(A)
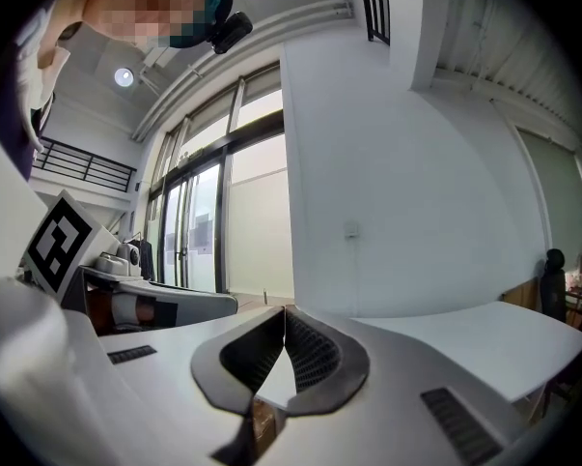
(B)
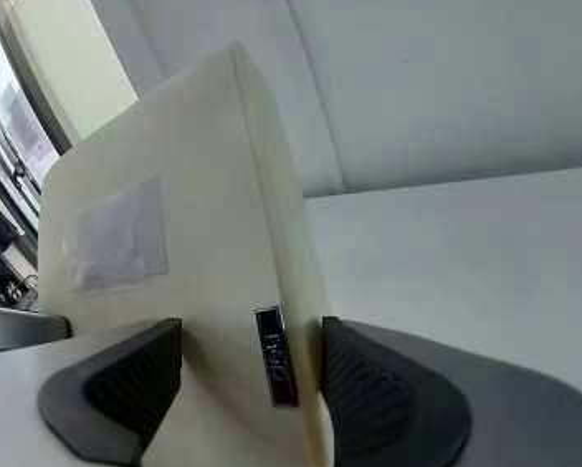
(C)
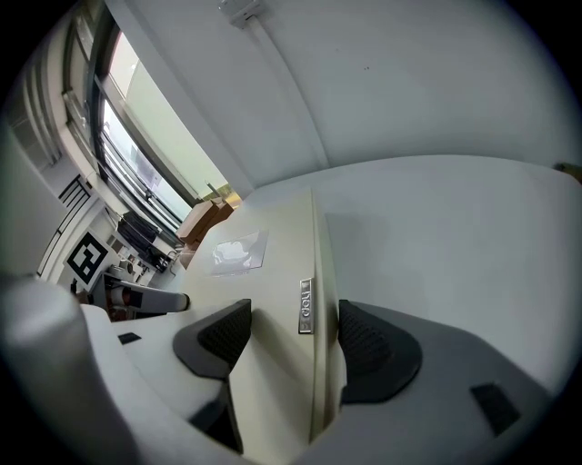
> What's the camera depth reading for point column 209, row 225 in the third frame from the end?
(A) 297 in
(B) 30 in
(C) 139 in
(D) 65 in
(D) 65 in
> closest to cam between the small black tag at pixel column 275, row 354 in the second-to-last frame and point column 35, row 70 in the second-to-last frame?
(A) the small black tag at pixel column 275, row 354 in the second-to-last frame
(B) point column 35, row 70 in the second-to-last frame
(A) the small black tag at pixel column 275, row 354 in the second-to-last frame
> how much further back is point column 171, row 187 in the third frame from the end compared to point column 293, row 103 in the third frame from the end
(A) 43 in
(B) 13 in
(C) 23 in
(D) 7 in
(A) 43 in
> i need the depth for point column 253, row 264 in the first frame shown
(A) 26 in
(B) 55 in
(B) 55 in
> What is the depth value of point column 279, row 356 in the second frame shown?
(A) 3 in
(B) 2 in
(A) 3 in
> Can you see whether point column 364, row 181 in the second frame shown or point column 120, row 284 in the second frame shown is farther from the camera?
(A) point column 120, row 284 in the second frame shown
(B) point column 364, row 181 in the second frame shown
(B) point column 364, row 181 in the second frame shown
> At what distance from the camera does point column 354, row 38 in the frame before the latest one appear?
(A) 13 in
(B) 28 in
(A) 13 in
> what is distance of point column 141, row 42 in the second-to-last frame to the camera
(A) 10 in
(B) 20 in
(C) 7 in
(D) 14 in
(D) 14 in
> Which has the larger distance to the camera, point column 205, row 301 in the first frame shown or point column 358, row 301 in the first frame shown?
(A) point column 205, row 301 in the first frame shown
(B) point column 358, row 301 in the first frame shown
(B) point column 358, row 301 in the first frame shown
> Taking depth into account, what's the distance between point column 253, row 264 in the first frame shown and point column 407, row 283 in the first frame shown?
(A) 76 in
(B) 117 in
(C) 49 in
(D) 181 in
(C) 49 in
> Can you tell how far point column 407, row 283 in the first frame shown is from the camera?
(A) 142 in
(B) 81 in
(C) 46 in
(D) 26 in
(D) 26 in
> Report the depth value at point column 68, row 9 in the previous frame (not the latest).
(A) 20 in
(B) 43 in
(A) 20 in
